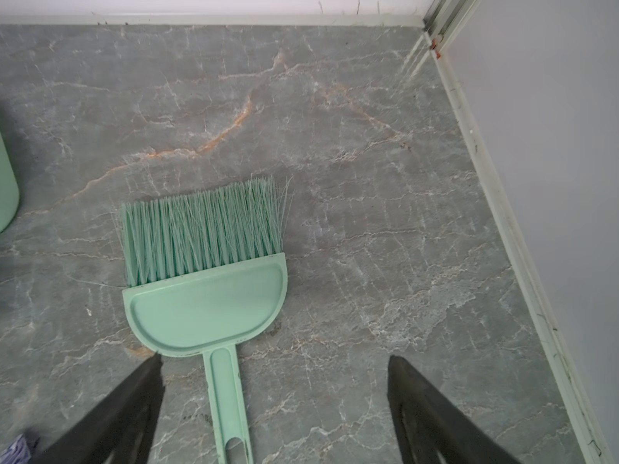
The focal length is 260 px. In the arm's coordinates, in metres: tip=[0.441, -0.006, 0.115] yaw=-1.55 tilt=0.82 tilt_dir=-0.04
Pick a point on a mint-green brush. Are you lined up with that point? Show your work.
Mint-green brush: at (204, 282)
Where the gripper would land if it went straight down: (263, 348)
Gap right in the image ~ -0.046 m
Gap up in the image ~ 0.045 m
Image right, in the arm's axes = (cos(yaw), sin(yaw)) = (cos(-1.55), sin(-1.55)) = (0.021, -1.000)
Image up, in the arm's axes = (-sin(yaw), cos(yaw)) = (1.000, 0.021)
Move = gap right * image right + gap up * image up = -0.046 * (0.021, -1.000) + 0.045 * (1.000, 0.021) = (0.044, 0.047) m
Target = tip + move = (0.441, -0.006) + (0.044, 0.047) = (0.485, 0.041) m
Length of the move = sqrt(0.044**2 + 0.047**2) = 0.064 m
Lined up (within 0.02 m)? 0.064 >= 0.02, so no
